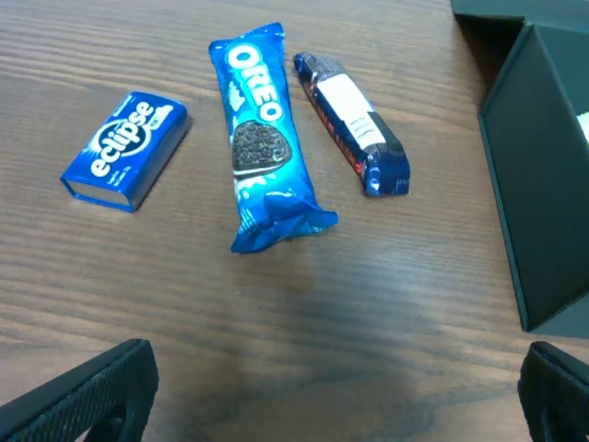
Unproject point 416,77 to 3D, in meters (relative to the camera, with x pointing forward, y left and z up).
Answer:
(0.332, -0.105, 0.123)

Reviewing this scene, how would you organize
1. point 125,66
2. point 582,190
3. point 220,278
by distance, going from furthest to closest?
1. point 125,66
2. point 220,278
3. point 582,190

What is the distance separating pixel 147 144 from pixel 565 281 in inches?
9.40

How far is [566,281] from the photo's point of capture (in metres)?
0.18

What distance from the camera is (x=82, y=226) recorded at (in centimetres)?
23.8

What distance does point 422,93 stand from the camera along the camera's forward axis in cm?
32.0

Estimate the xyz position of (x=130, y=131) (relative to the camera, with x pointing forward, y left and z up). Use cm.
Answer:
(25.0, 9.7, 5.3)

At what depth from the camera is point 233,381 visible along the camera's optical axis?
192 millimetres

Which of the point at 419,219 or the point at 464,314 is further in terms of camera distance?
the point at 419,219

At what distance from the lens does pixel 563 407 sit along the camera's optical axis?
0.07 m

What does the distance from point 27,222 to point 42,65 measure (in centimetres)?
14.7

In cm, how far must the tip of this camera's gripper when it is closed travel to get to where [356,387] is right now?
10.9

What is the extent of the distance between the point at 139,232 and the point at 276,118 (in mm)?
102

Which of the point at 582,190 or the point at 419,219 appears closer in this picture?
the point at 582,190

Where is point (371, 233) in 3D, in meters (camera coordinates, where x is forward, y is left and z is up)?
(0.241, -0.047, -0.008)

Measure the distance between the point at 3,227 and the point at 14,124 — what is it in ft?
0.28

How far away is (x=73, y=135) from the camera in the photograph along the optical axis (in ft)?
0.91

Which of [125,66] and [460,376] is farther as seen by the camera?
[125,66]

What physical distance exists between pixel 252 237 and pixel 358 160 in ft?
0.29

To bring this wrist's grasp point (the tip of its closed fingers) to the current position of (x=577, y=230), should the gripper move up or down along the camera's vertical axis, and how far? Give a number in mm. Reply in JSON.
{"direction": "up", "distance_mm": 29}

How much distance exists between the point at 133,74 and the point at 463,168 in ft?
0.84

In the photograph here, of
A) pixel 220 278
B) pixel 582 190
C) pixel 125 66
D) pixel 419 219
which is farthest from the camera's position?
pixel 125 66

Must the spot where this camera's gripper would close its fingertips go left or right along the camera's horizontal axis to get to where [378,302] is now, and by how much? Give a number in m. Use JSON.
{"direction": "right", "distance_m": 0.037}

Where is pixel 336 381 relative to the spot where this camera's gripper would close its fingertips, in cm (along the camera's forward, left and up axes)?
(9.8, -1.2, -4.4)

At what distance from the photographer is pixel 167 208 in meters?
0.25

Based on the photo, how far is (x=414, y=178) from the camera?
267 millimetres

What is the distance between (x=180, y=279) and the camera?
8.70 inches
